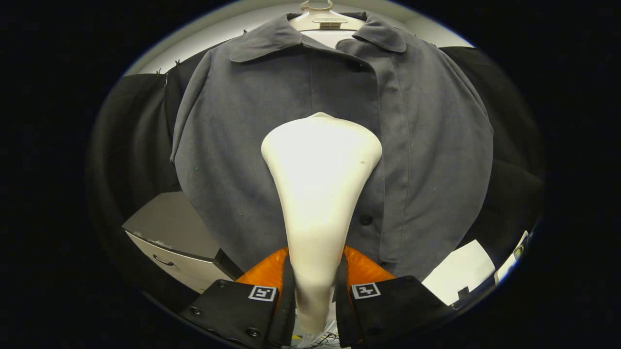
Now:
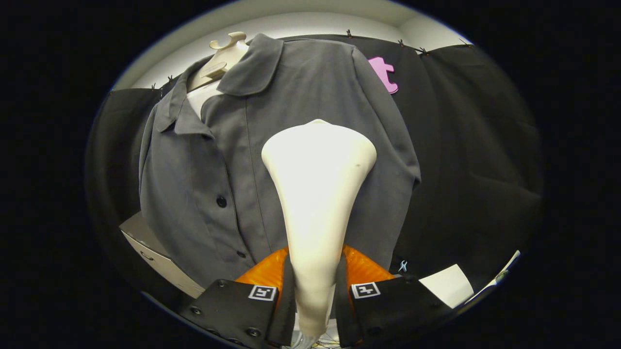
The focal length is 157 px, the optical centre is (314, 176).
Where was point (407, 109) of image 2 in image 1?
hidden
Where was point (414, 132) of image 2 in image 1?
hidden
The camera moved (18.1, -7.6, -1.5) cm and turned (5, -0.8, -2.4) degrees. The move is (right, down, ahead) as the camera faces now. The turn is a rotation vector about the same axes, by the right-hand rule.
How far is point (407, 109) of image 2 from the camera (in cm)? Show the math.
Same point in image 1: hidden, so can't triangulate
Depth by eye ~ 70.2 cm
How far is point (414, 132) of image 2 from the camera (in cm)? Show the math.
Same point in image 1: hidden, so can't triangulate
Depth by eye ~ 73.8 cm
